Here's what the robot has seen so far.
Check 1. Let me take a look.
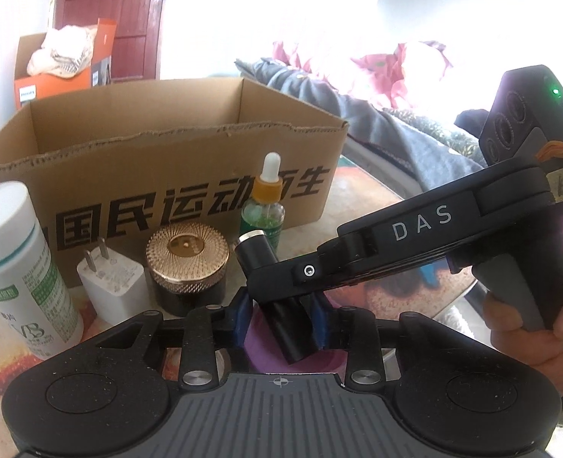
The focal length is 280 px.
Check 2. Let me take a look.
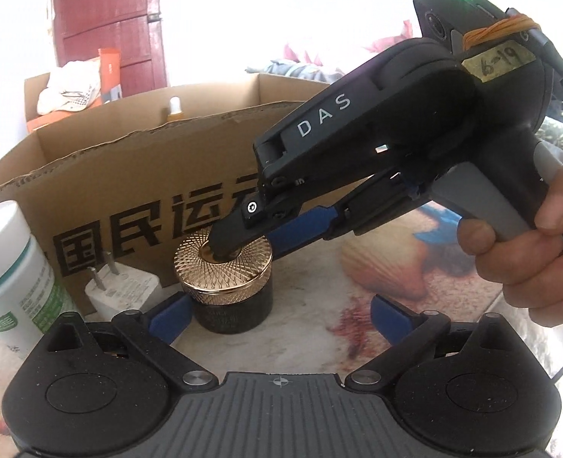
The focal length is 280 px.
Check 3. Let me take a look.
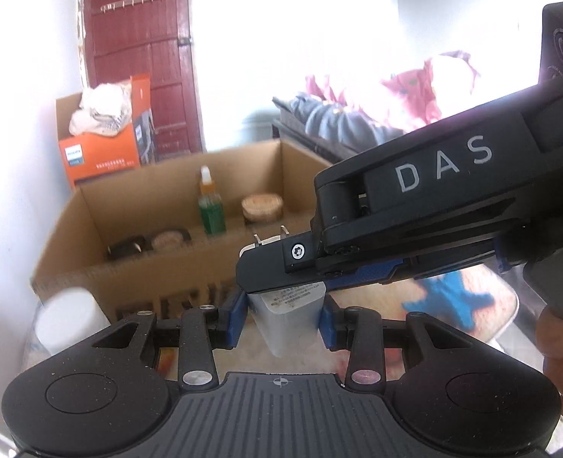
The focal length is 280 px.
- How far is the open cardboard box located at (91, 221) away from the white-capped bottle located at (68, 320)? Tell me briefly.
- Roughly 25.2 centimetres.
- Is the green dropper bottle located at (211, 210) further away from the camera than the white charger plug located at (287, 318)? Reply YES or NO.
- YES.
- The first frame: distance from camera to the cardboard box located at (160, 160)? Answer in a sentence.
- It's about 16.8 centimetres away.
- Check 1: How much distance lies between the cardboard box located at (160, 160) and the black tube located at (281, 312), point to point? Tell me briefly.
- ~11.9 centimetres
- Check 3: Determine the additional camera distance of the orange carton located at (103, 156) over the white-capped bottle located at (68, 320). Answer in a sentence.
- I'd say 100.2 centimetres.
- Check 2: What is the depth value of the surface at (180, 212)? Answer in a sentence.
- The depth is 16.9 centimetres.
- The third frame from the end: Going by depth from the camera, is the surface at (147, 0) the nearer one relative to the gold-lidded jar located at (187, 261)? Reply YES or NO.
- NO.
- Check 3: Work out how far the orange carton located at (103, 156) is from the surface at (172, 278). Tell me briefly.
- Straight line: 126.2 centimetres.
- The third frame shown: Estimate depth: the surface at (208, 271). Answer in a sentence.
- It's 21.5 centimetres away.
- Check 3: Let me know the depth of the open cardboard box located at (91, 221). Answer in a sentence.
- Its depth is about 33.8 centimetres.
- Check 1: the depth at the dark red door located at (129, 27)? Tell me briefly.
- Looks like 135.5 centimetres.
